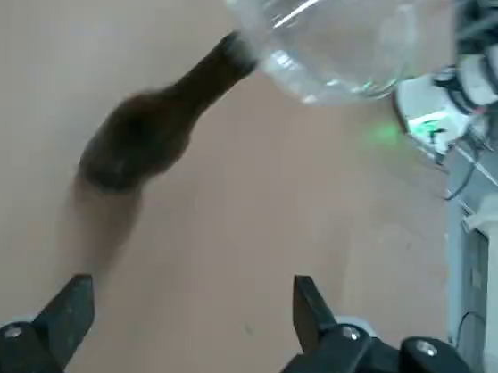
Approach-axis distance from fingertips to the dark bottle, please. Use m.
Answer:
0.167 m.
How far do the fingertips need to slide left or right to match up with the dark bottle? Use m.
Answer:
0.058 m left.
